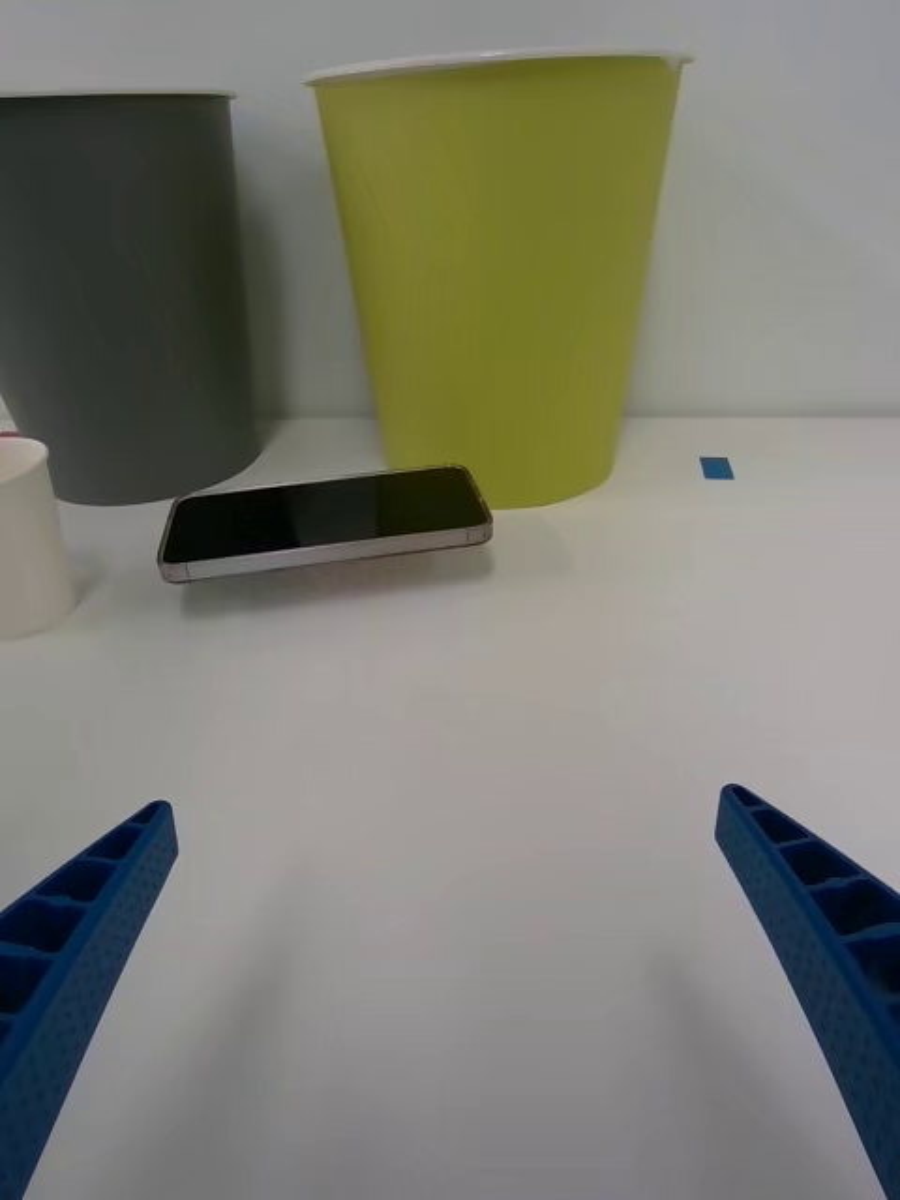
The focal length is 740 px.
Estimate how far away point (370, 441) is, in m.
0.57
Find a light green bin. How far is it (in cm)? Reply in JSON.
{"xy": [505, 265], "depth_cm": 37.0}
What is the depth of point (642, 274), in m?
0.42
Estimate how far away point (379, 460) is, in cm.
53.8
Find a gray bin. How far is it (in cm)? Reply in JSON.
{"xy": [124, 284], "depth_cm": 41.5}
